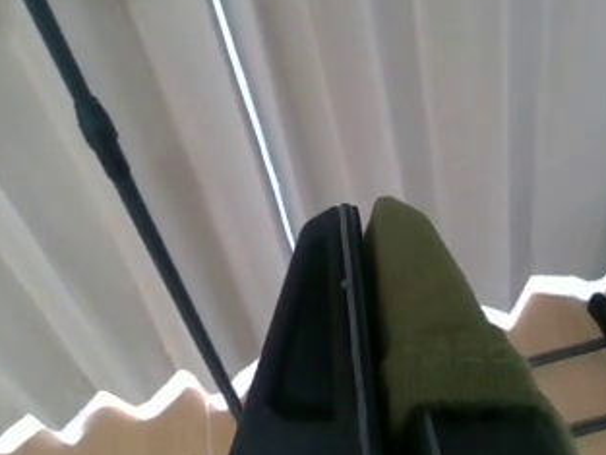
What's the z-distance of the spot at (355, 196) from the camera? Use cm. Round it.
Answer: It's 110 centimetres away.
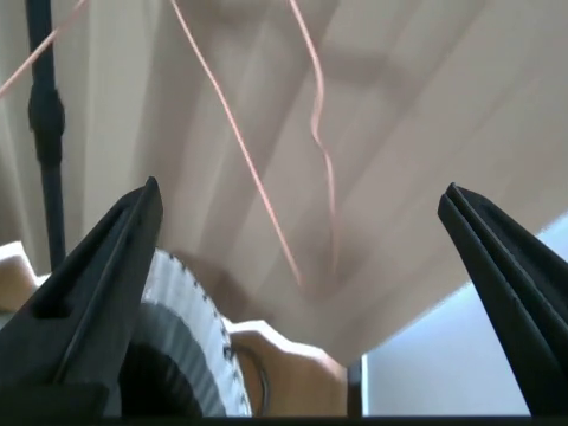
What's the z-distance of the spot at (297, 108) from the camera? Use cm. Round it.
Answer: It's 63 centimetres away.
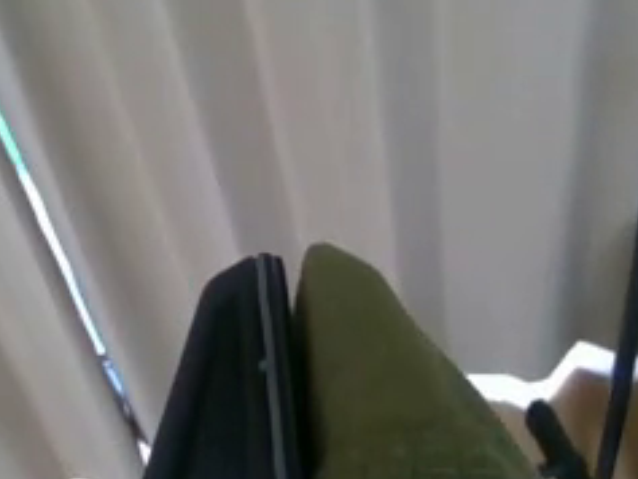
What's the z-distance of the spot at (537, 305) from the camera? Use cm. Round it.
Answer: It's 125 centimetres away.
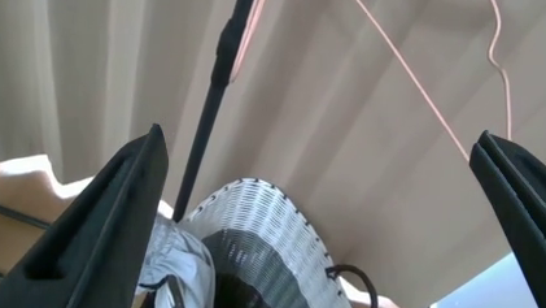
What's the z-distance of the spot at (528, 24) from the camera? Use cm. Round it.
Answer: It's 70 centimetres away.
